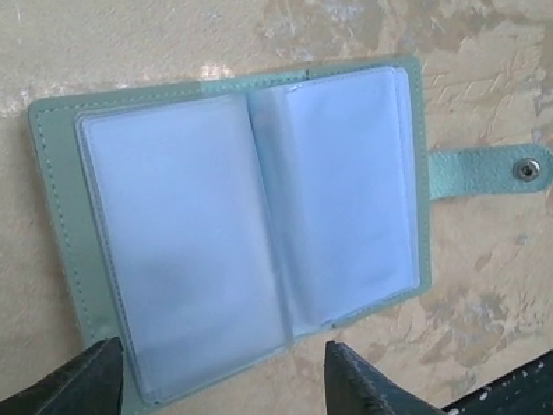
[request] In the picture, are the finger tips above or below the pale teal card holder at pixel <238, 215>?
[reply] below
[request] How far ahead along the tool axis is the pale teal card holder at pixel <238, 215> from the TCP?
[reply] 2.3 inches
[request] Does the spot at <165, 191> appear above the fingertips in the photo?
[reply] yes
